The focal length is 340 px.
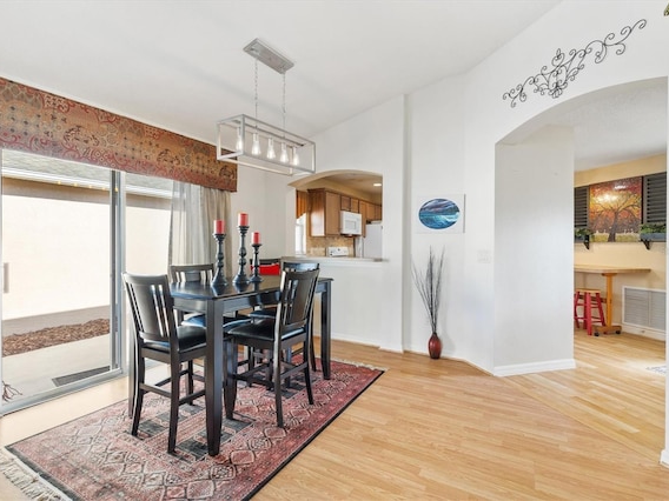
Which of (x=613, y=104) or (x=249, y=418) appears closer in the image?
(x=249, y=418)

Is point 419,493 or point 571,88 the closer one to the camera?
point 419,493

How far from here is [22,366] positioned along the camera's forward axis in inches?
105

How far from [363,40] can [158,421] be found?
128 inches

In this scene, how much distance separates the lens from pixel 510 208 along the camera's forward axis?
3267mm

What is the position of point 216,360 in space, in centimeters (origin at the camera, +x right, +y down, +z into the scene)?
(-70, 65, 196)

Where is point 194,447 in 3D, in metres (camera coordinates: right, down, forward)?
(-0.84, 1.19, 2.00)

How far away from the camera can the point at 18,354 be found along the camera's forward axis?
2.61 meters

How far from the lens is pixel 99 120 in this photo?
2700 mm

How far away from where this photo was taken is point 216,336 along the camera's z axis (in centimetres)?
196

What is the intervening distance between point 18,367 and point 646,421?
15.5 ft

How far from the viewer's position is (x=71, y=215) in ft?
9.32

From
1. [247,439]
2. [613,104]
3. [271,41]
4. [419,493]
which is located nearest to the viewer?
[419,493]

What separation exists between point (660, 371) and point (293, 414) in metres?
3.59

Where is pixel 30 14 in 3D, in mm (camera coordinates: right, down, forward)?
(-1770, -1373, 1897)

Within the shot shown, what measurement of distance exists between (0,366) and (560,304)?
476cm

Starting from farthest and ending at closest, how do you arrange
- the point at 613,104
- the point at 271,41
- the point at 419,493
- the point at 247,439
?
1. the point at 613,104
2. the point at 271,41
3. the point at 247,439
4. the point at 419,493

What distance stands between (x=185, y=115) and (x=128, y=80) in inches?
26.7

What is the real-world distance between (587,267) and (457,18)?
4.07 metres

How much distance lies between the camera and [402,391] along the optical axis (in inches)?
112

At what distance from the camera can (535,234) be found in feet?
10.9

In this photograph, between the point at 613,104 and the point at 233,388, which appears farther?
the point at 613,104

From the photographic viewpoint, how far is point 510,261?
3.27m
